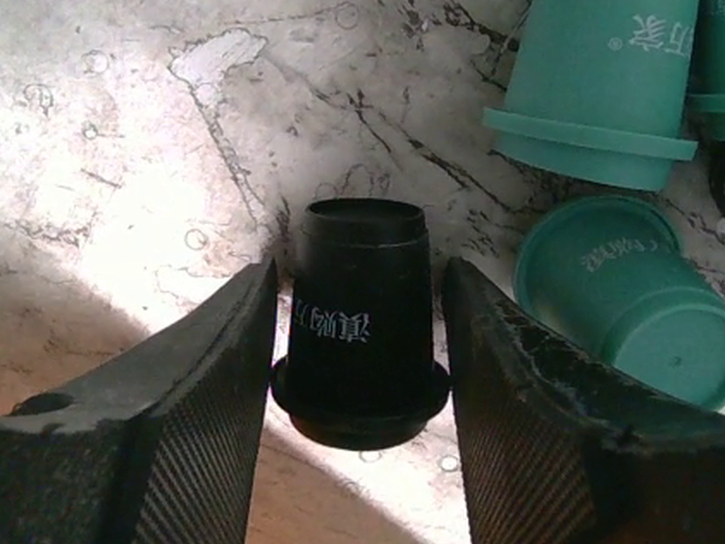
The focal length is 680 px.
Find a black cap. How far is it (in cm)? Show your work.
Position in the image: (360, 384)
Edges: (291, 325), (431, 325)
Apparent size = 431 - 291 = 140 px
Real size ≈ 2.7 cm
Depth = focal length · real size / apparent size = 680 · 2.7 / 140 = 13.1 cm
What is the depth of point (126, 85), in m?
0.137
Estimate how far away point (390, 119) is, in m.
0.139
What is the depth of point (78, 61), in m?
0.135
